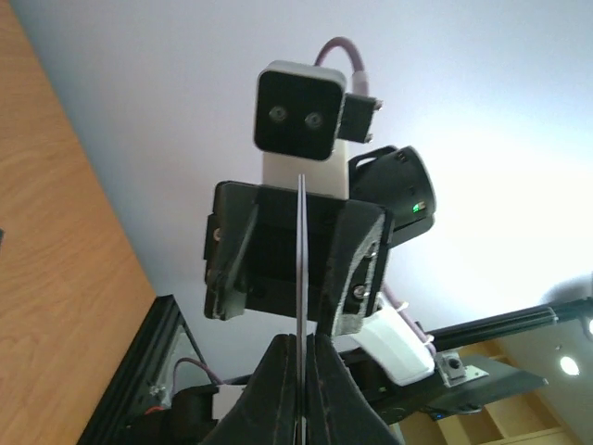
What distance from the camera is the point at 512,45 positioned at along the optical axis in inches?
24.19

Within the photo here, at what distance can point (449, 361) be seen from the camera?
2.833 feet

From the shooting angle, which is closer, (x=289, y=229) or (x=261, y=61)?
(x=289, y=229)

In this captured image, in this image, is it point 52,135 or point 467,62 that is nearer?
point 52,135

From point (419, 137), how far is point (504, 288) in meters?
0.427

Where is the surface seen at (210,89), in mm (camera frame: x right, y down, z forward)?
(-147, -238, 641)

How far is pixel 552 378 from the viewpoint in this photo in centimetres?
309.9

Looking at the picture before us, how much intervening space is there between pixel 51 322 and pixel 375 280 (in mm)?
441

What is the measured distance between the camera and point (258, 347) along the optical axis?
34.27 inches

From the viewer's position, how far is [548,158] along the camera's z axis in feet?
2.289

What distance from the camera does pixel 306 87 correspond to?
17.0 cm

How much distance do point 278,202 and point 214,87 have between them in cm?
52.4

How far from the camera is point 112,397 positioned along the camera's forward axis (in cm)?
52.5

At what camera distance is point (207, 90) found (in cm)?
64.2

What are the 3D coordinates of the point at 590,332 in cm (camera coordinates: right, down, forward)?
(68.1, 24.9, 82.2)

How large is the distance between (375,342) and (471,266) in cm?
51.6

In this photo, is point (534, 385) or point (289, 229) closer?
point (289, 229)
